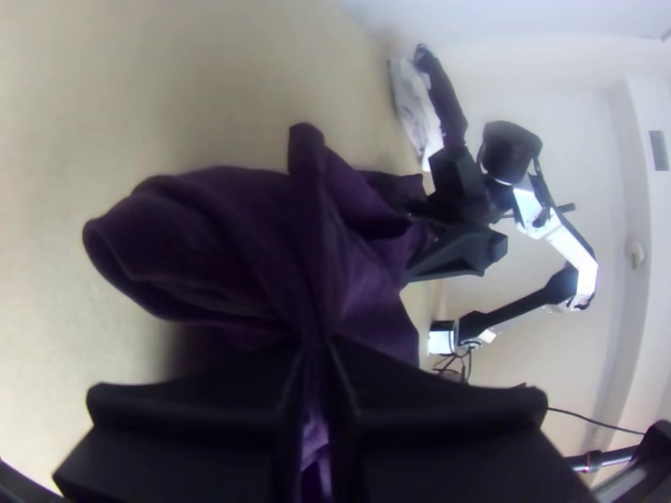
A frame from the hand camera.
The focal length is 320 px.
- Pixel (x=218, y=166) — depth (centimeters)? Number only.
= 17.5
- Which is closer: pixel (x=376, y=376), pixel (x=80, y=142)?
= pixel (x=376, y=376)
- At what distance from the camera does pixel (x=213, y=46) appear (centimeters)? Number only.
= 17.7
